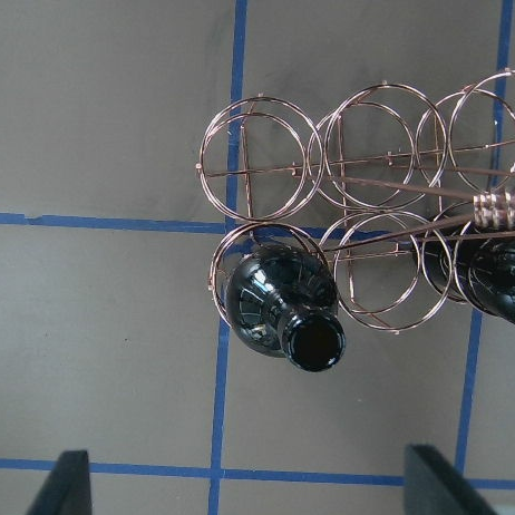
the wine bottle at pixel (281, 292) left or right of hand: Right.
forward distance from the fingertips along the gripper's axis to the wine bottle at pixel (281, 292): 6 inches.
